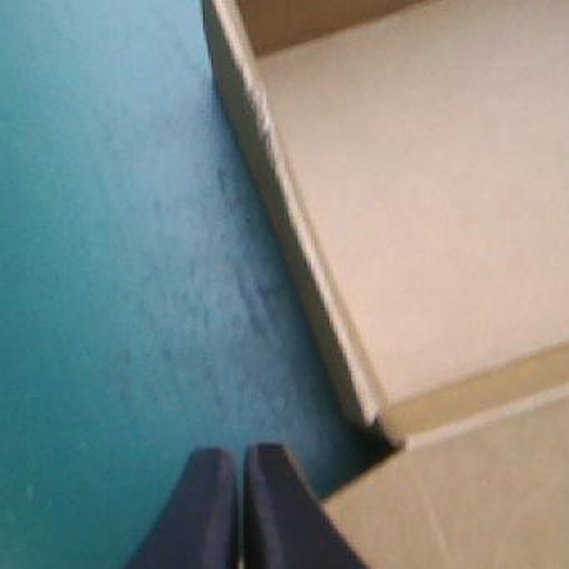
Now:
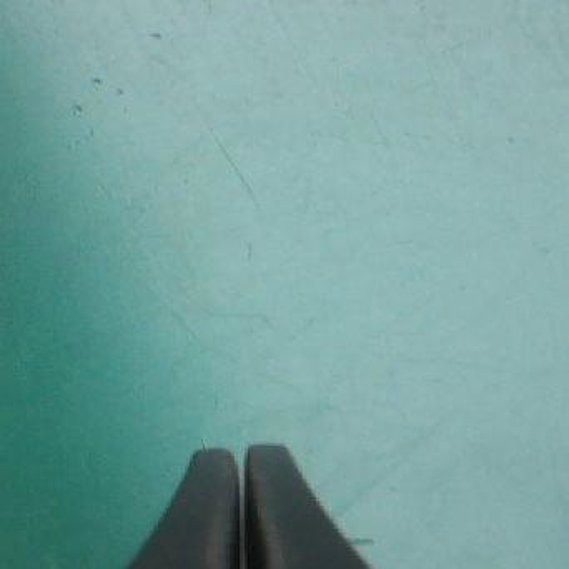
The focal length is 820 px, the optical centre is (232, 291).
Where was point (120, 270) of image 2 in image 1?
out of view
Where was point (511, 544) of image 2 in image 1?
out of view
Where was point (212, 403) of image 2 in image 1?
out of view
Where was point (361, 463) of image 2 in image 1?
out of view
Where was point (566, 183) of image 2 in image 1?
out of view
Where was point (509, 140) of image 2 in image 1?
out of view
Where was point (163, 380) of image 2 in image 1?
out of view
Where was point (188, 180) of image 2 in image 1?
out of view
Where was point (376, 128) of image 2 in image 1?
hidden
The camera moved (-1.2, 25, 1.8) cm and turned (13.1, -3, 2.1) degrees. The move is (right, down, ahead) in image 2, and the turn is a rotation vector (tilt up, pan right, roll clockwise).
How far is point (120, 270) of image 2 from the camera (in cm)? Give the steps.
Match in image 1: out of view, so can't triangulate
Depth by eye ≈ 28.3 cm
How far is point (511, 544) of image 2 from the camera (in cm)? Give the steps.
Match in image 1: out of view, so can't triangulate
Depth by eye ≈ 23.7 cm
